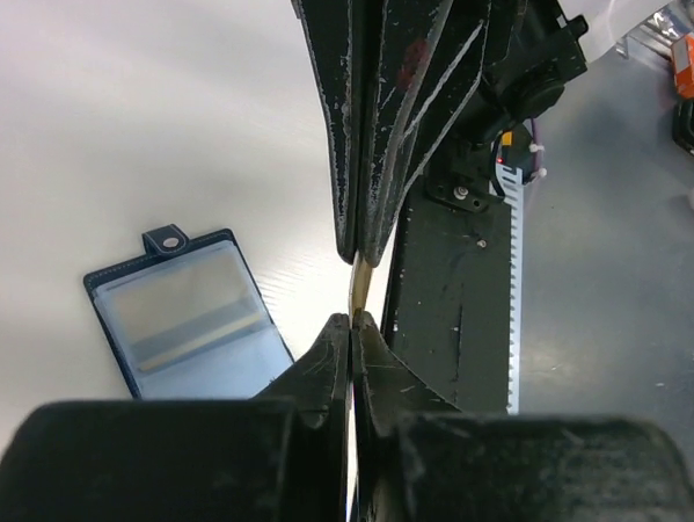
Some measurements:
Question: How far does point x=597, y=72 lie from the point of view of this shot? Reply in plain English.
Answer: Measured from the camera, point x=597, y=72 is 608 mm away.

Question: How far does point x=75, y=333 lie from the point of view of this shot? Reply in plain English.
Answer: Measured from the camera, point x=75, y=333 is 283 mm away.

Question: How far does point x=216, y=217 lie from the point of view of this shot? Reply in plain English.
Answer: Measured from the camera, point x=216, y=217 is 342 mm away.

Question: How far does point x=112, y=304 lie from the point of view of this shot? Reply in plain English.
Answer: Measured from the camera, point x=112, y=304 is 288 mm away.

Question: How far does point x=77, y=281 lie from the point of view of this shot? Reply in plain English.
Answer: Measured from the camera, point x=77, y=281 is 292 mm away.

